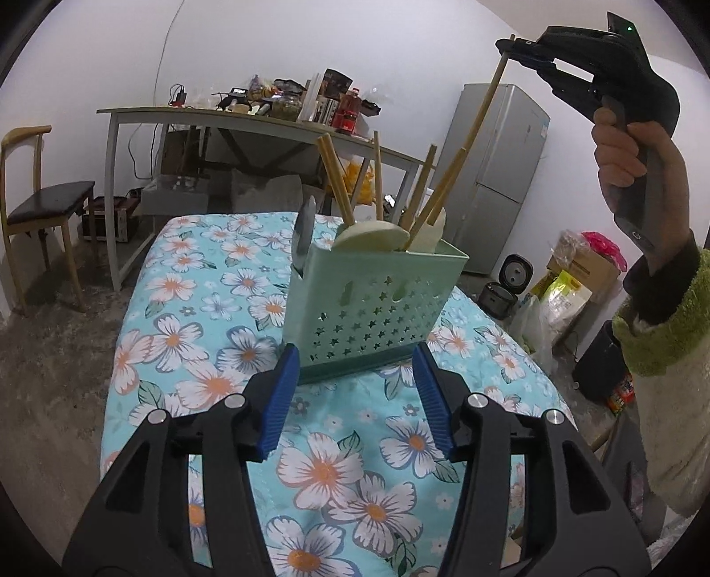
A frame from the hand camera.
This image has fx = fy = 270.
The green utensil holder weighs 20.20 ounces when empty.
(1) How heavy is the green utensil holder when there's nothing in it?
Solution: The empty green utensil holder weighs 20.20 ounces.
(2) Tell me the distance between the floral tablecloth seen at [194, 337] and the surface at [419, 412]. I need it in cm.
Solution: Approximately 24 cm.
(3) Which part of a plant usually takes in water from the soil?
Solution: A plant usually takes in water from the soil through its roots.
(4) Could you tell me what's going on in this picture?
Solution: A green holder full of utensils stands on a table with a blue floral cloth, while a person on the right holds a black gripping tool by one of the wooden handles, with a fridge, a chair and a cluttered table in the background.
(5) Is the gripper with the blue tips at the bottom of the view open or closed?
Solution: The gripper with the blue tips is open.
(6) Which sits further from the lens, the grey fridge seen at [502, 176] or the mint-green perforated utensil holder seen at [373, 306]?
Solution: The grey fridge.
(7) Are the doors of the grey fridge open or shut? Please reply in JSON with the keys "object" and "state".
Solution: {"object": "grey fridge", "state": "shut"}
